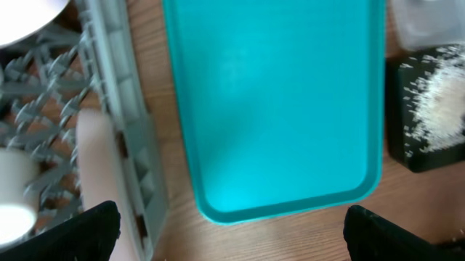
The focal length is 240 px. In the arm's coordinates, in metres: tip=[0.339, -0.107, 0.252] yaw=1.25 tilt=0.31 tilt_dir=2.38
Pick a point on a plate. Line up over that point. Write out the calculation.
Plate: at (99, 159)
Where the gripper would land: (208, 122)
Offset right in the image ≈ -0.093 m
Offset up in the image ≈ -0.009 m
Image right, in the arm's axes = (cos(yaw), sin(yaw)) = (cos(1.25), sin(1.25)) = (0.315, 0.949)
Image up, in the arm's axes = (-sin(yaw), cos(yaw)) = (-0.949, 0.315)
Move = offset right × image right + offset up × image up = -0.093 × (0.315, 0.949) + (-0.009) × (-0.949, 0.315) = (-0.021, -0.091) m
Target = tip + move = (0.339, -0.107) + (-0.021, -0.091) = (0.318, -0.198) m
Distance to move = √((-0.021)² + (-0.091)²) = 0.093 m
Lined up to begin with (within 0.02 m)? 0.093 ≥ 0.02, so no
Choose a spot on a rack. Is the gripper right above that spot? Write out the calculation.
Rack: at (116, 93)
Where the gripper would land: (208, 122)
Offset right in the image ≈ -0.092 m
Offset up in the image ≈ 0.043 m
Image right, in the arm's axes = (cos(yaw), sin(yaw)) = (cos(1.25), sin(1.25)) = (0.315, 0.949)
Image up, in the arm's axes = (-sin(yaw), cos(yaw)) = (-0.949, 0.315)
Move = offset right × image right + offset up × image up = -0.092 × (0.315, 0.949) + 0.043 × (-0.949, 0.315) = (-0.070, -0.074) m
Target = tip + move = (0.339, -0.107) + (-0.070, -0.074) = (0.269, -0.181) m
Distance to move = √((-0.070)² + (-0.074)²) = 0.102 m
Lined up (within 0.02 m)? 0.102 ≥ 0.02, so no
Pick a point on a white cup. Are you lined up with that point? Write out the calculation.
White cup: at (14, 196)
Where the gripper would land: (208, 122)
Offset right in the image ≈ -0.199 m
Offset up in the image ≈ -0.061 m
Image right, in the arm's axes = (cos(yaw), sin(yaw)) = (cos(1.25), sin(1.25)) = (0.315, 0.949)
Image up, in the arm's axes = (-sin(yaw), cos(yaw)) = (-0.949, 0.315)
Move = offset right × image right + offset up × image up = -0.199 × (0.315, 0.949) + (-0.061) × (-0.949, 0.315) = (-0.005, -0.208) m
Target = tip + move = (0.339, -0.107) + (-0.005, -0.208) = (0.334, -0.315) m
Distance to move = √((-0.005)² + (-0.208)²) = 0.208 m
Lined up (within 0.02 m)? 0.208 ≥ 0.02, so no
